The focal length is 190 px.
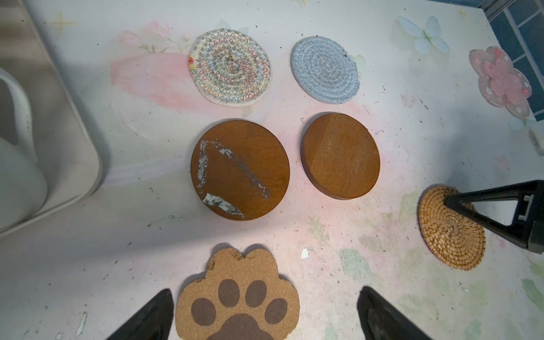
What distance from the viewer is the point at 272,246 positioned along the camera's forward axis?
0.683ft

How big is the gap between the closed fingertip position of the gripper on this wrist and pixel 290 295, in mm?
121

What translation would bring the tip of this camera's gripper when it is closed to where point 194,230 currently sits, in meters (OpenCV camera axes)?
(-0.071, -0.007, 0.099)

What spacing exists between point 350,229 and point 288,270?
0.091 meters

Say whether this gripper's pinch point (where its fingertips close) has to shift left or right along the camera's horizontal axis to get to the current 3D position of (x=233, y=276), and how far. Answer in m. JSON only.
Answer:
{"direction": "left", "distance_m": 0.031}

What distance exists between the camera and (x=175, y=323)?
0.563 feet

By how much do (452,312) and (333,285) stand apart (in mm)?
170

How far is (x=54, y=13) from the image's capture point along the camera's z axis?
0.207 m

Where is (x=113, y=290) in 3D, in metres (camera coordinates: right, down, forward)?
(-0.134, 0.087, 0.167)

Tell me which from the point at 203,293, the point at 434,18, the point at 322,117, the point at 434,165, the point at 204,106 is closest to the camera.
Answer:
the point at 203,293

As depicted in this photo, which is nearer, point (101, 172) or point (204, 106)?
point (101, 172)

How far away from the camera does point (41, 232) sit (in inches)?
6.45

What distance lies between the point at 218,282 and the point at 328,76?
289 millimetres

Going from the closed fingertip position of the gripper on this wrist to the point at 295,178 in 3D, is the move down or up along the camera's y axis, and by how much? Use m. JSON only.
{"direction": "up", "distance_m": 0.057}

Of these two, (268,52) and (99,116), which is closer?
(99,116)

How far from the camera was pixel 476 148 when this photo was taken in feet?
1.059

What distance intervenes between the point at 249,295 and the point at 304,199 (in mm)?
113

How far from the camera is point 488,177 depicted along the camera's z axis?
31.3cm

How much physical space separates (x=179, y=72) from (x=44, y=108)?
0.431 feet

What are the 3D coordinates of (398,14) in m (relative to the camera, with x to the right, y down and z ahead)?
(0.247, -0.295, 0.356)

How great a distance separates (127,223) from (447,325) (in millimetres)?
382

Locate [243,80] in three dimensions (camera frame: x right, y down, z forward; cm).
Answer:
(-2.8, -12.4, 24.3)

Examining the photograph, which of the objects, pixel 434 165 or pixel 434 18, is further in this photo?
pixel 434 18

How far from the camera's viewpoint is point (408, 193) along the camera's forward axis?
0.268 m

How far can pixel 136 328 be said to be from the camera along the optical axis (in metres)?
0.067

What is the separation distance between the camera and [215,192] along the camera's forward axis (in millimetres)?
199

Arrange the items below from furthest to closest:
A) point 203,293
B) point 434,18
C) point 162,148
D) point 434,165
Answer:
point 434,18
point 434,165
point 162,148
point 203,293
